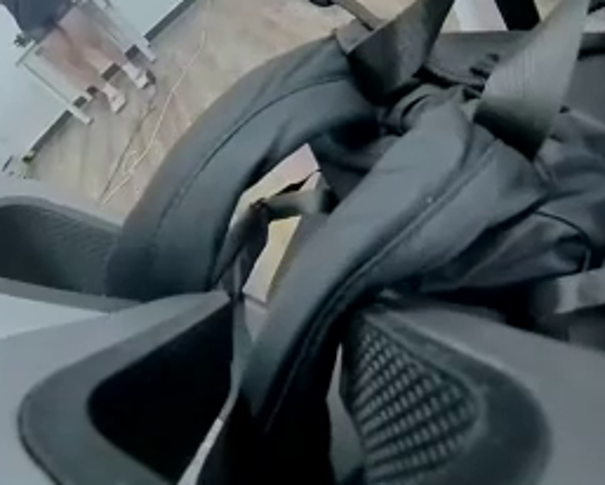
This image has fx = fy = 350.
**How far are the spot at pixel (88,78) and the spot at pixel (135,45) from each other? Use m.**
around 0.46 metres

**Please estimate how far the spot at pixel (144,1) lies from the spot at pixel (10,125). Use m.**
around 1.70 metres

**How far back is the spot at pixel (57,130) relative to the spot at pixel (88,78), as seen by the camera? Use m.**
around 0.53 metres

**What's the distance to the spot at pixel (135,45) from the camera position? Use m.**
around 2.30 metres

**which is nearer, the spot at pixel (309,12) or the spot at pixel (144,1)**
the spot at pixel (309,12)

